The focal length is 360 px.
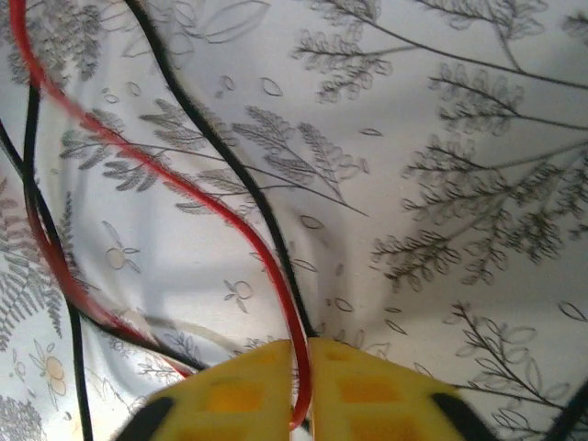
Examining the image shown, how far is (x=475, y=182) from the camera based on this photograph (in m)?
0.08

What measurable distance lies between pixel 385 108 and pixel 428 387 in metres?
0.06

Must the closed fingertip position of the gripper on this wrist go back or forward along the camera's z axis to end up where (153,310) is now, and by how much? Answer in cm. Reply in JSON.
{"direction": "forward", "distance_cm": 2.9}

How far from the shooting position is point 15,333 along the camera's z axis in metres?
0.16

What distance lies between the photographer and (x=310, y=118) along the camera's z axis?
0.09 metres

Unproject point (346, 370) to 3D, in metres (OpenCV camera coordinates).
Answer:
(0.010, 0.030, 0.072)

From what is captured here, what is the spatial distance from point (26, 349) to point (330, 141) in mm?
163

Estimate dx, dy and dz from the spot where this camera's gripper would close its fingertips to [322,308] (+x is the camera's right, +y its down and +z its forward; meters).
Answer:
(0.006, -0.012, 0.004)

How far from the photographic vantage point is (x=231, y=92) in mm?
98

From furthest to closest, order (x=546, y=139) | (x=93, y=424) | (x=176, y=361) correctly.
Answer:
(x=93, y=424) > (x=176, y=361) > (x=546, y=139)

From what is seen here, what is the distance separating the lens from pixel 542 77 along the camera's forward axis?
0.233 feet

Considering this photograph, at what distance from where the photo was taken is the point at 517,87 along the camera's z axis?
0.239 feet

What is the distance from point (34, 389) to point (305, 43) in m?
0.18

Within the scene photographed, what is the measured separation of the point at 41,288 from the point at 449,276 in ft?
0.50

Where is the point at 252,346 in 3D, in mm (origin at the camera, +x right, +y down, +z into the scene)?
(-14, 38, 109)

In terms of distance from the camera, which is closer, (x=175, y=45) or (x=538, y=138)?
(x=538, y=138)

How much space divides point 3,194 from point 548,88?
187 mm

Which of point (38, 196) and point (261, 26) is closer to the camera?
point (261, 26)

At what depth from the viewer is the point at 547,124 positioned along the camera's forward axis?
0.07m

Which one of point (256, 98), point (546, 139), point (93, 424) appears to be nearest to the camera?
point (546, 139)

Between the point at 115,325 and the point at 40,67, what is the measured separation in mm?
96

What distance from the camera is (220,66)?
98 millimetres

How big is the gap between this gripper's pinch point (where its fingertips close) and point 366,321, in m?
0.02

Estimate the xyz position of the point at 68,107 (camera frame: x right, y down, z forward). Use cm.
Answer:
(-7.9, -3.9, 12.3)

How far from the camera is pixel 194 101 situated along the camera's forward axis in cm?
10.3

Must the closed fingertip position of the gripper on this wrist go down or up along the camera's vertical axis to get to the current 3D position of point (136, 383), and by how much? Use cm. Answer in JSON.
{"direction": "down", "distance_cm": 2.5}

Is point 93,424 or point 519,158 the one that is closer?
point 519,158
